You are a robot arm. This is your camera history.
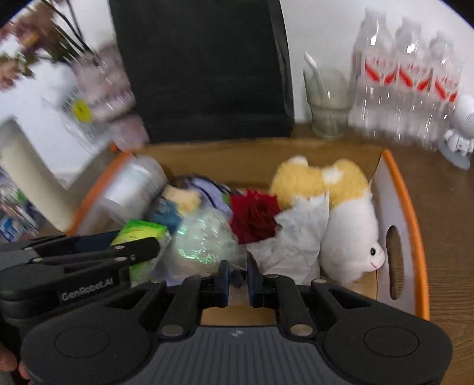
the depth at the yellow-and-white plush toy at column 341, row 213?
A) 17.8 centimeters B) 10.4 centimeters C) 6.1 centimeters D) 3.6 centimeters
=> A)
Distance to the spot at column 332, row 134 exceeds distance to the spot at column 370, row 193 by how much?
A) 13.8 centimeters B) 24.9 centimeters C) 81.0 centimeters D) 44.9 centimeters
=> A)
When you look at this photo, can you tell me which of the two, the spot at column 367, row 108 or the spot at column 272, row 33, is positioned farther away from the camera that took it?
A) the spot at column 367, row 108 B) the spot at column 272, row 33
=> A)
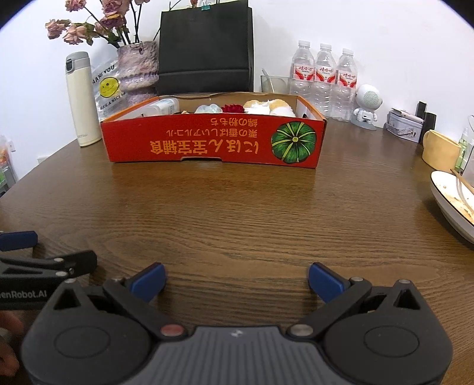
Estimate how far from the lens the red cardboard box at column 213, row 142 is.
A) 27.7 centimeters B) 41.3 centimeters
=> A)
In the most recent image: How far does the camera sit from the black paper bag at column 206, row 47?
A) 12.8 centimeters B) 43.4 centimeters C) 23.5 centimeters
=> B)
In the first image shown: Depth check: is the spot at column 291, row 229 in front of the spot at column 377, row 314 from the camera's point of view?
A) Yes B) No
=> B)
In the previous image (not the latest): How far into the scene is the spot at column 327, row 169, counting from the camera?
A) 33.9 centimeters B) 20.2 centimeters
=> B)
